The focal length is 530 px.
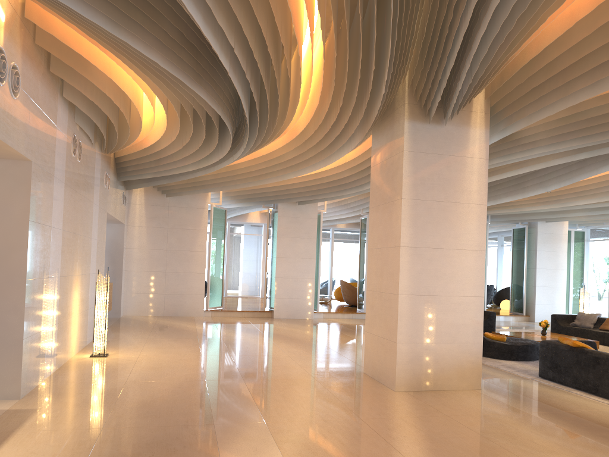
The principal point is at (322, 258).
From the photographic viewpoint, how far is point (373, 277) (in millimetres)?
7752

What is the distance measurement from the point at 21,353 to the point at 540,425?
5.59m

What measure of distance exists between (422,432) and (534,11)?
12.8ft

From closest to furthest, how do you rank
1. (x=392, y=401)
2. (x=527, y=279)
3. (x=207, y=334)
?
(x=392, y=401) → (x=207, y=334) → (x=527, y=279)

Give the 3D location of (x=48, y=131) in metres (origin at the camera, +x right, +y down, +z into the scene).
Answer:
(-3.32, -1.54, 6.39)

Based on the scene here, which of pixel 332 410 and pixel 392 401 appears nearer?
pixel 332 410

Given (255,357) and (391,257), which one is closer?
(391,257)

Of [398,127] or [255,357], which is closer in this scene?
[398,127]

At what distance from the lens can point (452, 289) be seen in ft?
23.1

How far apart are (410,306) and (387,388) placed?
44.8 inches

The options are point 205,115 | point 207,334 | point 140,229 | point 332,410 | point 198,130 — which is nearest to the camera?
point 332,410

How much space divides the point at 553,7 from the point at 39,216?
5.85 metres

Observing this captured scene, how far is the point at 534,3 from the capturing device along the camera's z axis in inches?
174

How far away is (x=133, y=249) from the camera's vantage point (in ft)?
50.4

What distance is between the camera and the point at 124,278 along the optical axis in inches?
601

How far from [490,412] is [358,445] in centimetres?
204

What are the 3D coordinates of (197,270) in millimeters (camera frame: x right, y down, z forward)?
(-3764, 344, 15804)

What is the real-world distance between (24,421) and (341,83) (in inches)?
215

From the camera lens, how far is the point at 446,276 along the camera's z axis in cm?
701

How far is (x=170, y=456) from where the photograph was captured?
420 cm

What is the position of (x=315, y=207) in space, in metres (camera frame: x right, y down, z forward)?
(-0.23, -1.61, 16.45)

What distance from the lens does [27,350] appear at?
5902 millimetres

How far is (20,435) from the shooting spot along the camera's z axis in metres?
4.56
